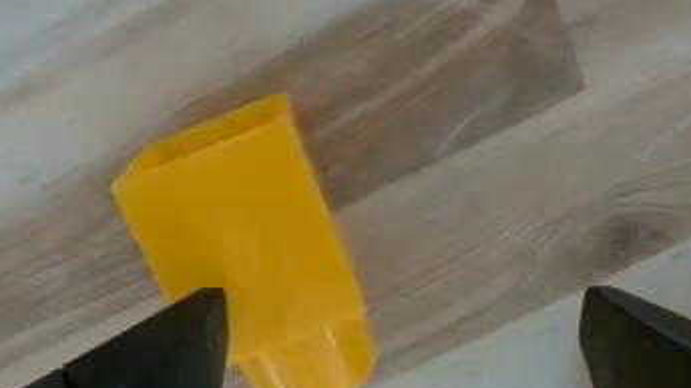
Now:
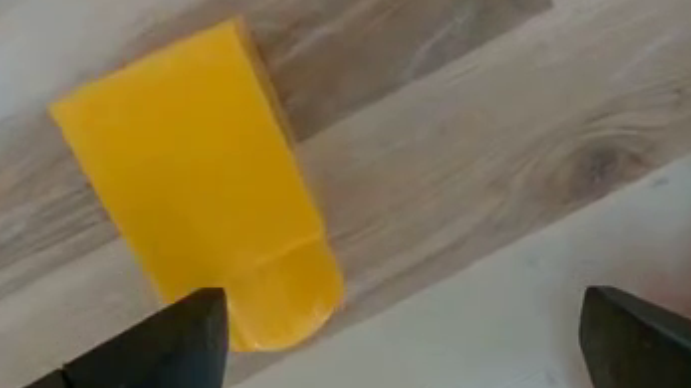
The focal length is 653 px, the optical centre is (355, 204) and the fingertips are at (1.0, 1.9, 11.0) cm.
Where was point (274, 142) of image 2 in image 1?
[317, 209]
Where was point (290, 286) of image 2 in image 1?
[330, 359]
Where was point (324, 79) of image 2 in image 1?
[362, 152]
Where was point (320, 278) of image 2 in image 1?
[355, 347]
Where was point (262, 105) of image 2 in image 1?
[307, 174]
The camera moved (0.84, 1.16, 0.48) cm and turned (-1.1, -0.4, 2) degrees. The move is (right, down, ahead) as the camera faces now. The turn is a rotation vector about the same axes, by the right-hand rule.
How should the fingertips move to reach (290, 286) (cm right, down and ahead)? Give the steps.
In image 1: (330, 359)
Lens distortion: small
Corrected for the turn = (330, 359) rotated by (1.1, 0.4, -2) degrees = (340, 346)
Parallax in y = 346 - 286 = 60 px
Pixels from centre = 346 - 204 = 142 px
Depth = (focal length * move down - pixels from centre * move ahead) / parallax = (653 * 1.16 - 142 * 0.48) / 60 = (757.48 - 68.16) / 60 = 689.32 / 60 = 11.5 cm
Right of the camera = (x - centre x) * depth / focal length = (290 - 355) * 11.5 / 653 = -1.1 cm
Down from the camera = (y - centre y) * depth / focal length = (286 - 204) * 11.5 / 653 = 1.4 cm
Offset = (right, down, depth) - fingertips = (-1.1, 1.4, 11.5) - (1.0, 1.9, 11.0) = (-2.1, -0.5, 0.5) cm
Between the fingers? maybe
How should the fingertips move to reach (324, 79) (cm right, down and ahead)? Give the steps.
In image 1: (362, 152)
Lens distortion: small
Corrected for the turn = (362, 152) rotated by (1.1, 0.4, -2) degrees = (365, 139)
Parallax in y = 139 - 79 = 60 px
Pixels from centre = 139 - 204 = -65 px
Depth = (focal length * move down - pixels from centre * move ahead) / parallax = (653 * 1.16 - (-65) * 0.48) / 60 = (757.48 - (-31.2)) / 60 = 788.68 / 60 = 13.1 cm
Right of the camera = (x - centre x) * depth / focal length = (324 - 355) * 13.1 / 653 = -0.6 cm
Down from the camera = (y - centre y) * depth / focal length = (79 - 204) * 13.1 / 653 = -2.5 cm
Offset = (right, down, depth) - fingertips = (-0.6, -2.5, 13.1) - (1.0, 1.9, 11.0) = (-1.6, -4.4, 2.1) cm
Between the fingers? no
